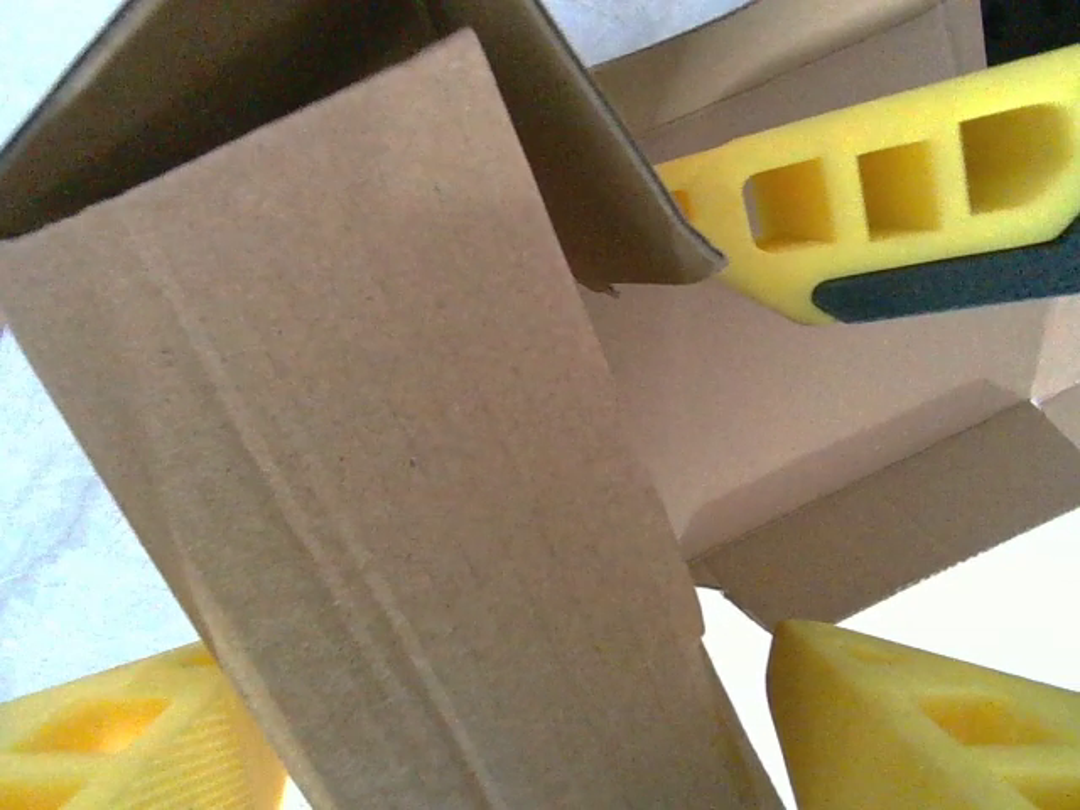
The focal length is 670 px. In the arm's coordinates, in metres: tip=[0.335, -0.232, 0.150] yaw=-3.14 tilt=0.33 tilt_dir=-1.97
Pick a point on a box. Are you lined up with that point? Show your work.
Box: at (297, 311)
Where the gripper would land: (536, 657)
Offset right in the image ≈ -0.025 m
Offset up in the image ≈ 0.049 m
Image right, in the arm's axes = (cos(yaw), sin(yaw)) = (cos(-3.14), sin(-3.14)) = (-1.000, -0.002)
Image up, in the arm's axes = (-sin(yaw), cos(yaw)) = (0.002, -1.000)
Move = offset right × image right + offset up × image up = -0.025 × (-1.000, -0.002) + 0.049 × (0.002, -1.000) = (0.025, -0.049) m
Target = tip + move = (0.335, -0.232) + (0.025, -0.049) = (0.360, -0.281) m
Length of the move = √(0.025² + (-0.049)²) = 0.055 m
Lined up (within 0.02 m)? 0.055 ≥ 0.02, so no
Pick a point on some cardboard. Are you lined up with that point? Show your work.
Cardboard: at (324, 367)
Where the gripper would land: (536, 657)
Offset right in the image ≈ -0.023 m
Offset up in the image ≈ 0.044 m
Image right, in the arm's axes = (cos(yaw), sin(yaw)) = (cos(-3.14), sin(-3.14)) = (-1.000, -0.002)
Image up, in the arm's axes = (-sin(yaw), cos(yaw)) = (0.002, -1.000)
Move = offset right × image right + offset up × image up = -0.023 × (-1.000, -0.002) + 0.044 × (0.002, -1.000) = (0.023, -0.044) m
Target = tip + move = (0.335, -0.232) + (0.023, -0.044) = (0.358, -0.276) m
Length of the move = √(0.023² + (-0.044)²) = 0.050 m
Lined up (within 0.02 m)? 0.050 ≥ 0.02, so no
